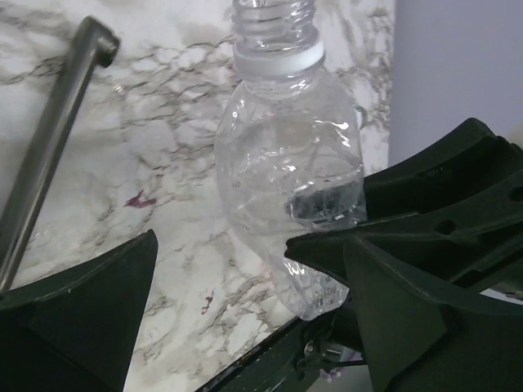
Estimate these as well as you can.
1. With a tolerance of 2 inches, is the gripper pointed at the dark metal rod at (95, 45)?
no
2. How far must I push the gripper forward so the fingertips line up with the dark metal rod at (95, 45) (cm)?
12.2 centimeters
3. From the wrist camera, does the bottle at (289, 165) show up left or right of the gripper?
right
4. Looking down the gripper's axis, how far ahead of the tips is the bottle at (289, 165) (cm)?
4.7 centimeters
